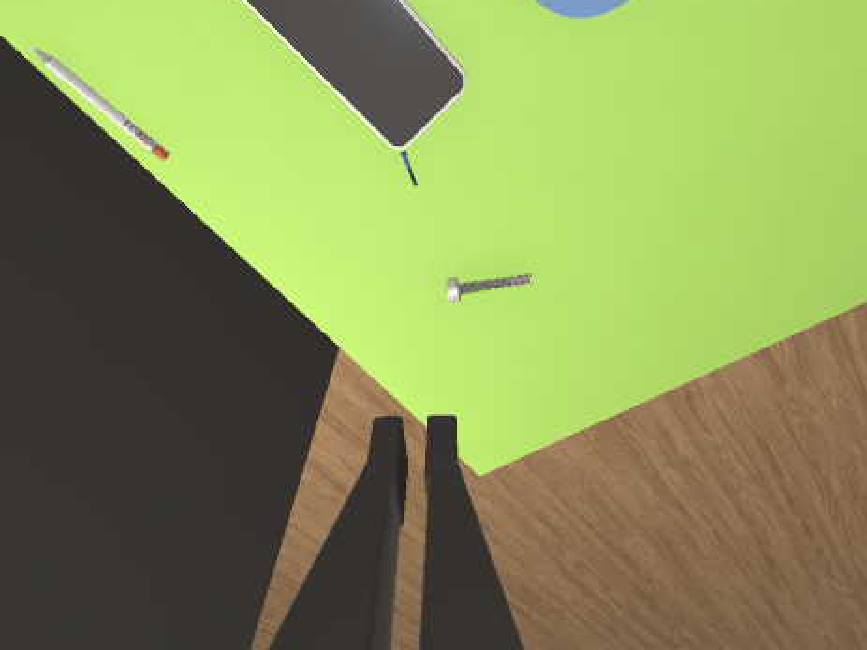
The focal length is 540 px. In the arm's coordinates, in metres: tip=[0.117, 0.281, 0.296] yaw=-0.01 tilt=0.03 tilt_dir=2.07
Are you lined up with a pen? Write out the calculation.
Pen: at (102, 103)
Going straight down, the gripper lands at: (449, 93)
Error right in the image ≈ -0.221 m
Error up in the image ≈ -0.007 m
Image right, in the arm's axes = (cos(yaw), sin(yaw)) = (cos(-0.01), sin(-0.01)) = (1.000, -0.010)
Image up, in the arm's axes = (-sin(yaw), cos(yaw)) = (0.010, 1.000)
Move = error right × image right + error up × image up = -0.221 × (1.000, -0.010) + (-0.007) × (0.010, 1.000) = (-0.221, -0.005) m
New position = tip + move = (0.117, 0.281) + (-0.221, -0.005) = (-0.104, 0.276) m
Length of the move = √((-0.221)² + (-0.005)²) = 0.221 m
Lined up (within 0.02 m)? 0.221 ≥ 0.02, so no
